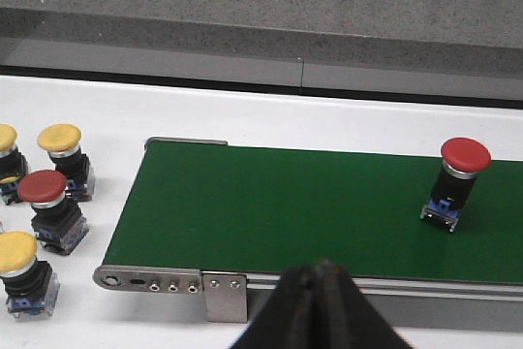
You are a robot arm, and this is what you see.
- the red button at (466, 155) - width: 3.6 centimetres
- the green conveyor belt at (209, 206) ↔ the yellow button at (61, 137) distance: 16.4 centimetres
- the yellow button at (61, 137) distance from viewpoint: 44.7 centimetres
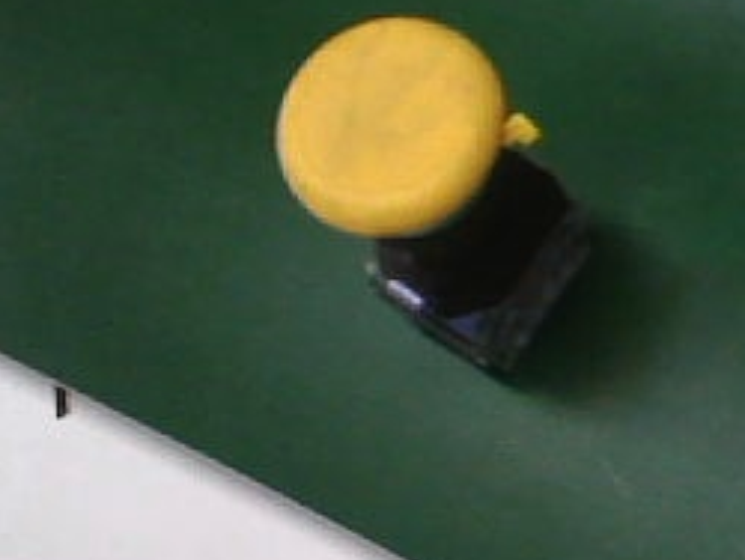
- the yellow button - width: 3.6 centimetres
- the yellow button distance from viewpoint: 22.6 centimetres
